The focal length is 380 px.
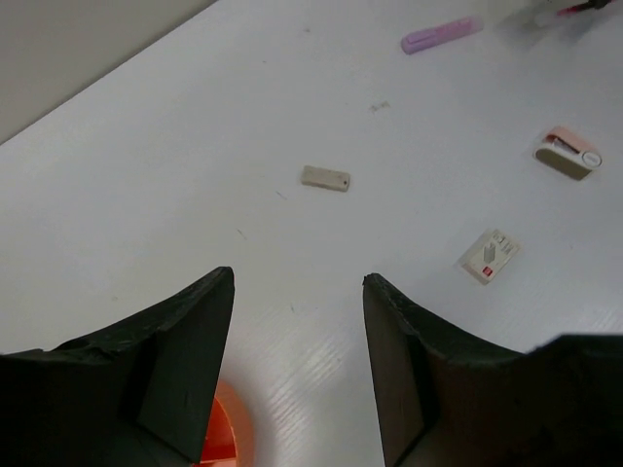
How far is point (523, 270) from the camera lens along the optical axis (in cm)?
40.3

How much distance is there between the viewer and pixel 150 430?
0.077 m

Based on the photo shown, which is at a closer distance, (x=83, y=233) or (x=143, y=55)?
(x=83, y=233)

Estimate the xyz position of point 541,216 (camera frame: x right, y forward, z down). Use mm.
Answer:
(257, 424, -23)

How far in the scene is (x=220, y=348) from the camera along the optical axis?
133 mm

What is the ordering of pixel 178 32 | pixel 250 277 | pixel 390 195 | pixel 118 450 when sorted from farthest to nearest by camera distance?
pixel 178 32 → pixel 390 195 → pixel 250 277 → pixel 118 450

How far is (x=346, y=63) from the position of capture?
0.517m

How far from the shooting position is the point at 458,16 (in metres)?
0.540

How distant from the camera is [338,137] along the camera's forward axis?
475mm

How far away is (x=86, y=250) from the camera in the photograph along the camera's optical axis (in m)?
0.437

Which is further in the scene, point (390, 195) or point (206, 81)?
point (206, 81)

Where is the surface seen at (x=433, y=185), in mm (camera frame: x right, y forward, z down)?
(142, 445, -60)

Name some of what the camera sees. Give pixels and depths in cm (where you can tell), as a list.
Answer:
- lilac pen (442,34): 51.3 cm
- orange-red tub (230,433)

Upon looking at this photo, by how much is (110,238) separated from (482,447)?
0.466 meters

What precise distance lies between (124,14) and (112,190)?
237mm

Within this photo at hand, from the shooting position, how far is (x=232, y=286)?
0.507ft

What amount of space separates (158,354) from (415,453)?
0.058 m

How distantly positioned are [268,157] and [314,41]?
198mm
